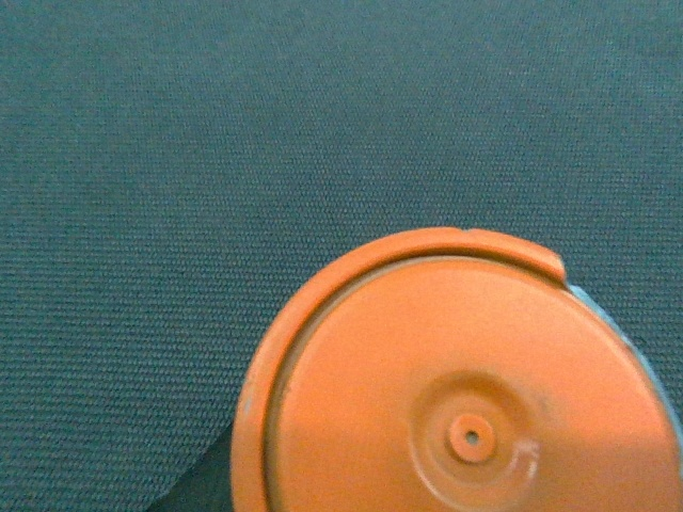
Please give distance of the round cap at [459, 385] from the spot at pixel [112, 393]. 0.100 m
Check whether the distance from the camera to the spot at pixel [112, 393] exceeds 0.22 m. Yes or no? no
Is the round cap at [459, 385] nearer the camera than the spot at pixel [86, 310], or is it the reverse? the round cap at [459, 385]
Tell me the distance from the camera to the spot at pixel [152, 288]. 0.132 m
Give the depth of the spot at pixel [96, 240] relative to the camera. 0.140 m
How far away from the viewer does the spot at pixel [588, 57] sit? 0.171 m
